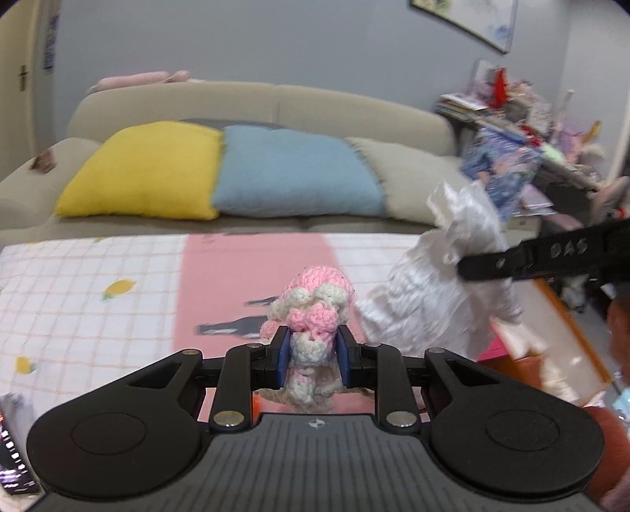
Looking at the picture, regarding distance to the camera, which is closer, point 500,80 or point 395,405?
point 395,405

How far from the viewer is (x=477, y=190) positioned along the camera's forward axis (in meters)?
0.183

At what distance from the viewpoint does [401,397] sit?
0.069m

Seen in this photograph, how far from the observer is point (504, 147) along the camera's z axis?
2.839 ft

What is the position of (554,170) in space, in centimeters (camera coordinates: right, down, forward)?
(128.9, -49.9, 113.4)

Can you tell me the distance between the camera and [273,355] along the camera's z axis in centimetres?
10.5

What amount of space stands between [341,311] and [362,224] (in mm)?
592

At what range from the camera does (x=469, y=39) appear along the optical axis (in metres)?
1.179

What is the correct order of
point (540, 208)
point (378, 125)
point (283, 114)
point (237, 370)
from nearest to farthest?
point (237, 370) < point (540, 208) < point (283, 114) < point (378, 125)

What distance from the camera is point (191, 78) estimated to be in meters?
1.092

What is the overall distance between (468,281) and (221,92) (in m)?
1.242

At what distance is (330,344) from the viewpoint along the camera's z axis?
0.133 meters

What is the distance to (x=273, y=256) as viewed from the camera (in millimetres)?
542

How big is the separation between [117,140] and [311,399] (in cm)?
85.9

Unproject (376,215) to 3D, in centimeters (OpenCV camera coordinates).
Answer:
(15.1, -12.0, 72.2)

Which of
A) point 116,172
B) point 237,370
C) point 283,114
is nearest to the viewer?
point 237,370

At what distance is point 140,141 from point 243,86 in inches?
25.39

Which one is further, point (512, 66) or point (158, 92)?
point (512, 66)

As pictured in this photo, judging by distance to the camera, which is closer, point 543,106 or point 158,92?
point 158,92

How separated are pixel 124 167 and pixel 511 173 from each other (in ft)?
3.859

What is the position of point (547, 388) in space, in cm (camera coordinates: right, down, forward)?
(34.3, 18.5, 30.3)

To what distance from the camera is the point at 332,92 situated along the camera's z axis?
1.199 m

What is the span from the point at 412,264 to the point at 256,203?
469 mm
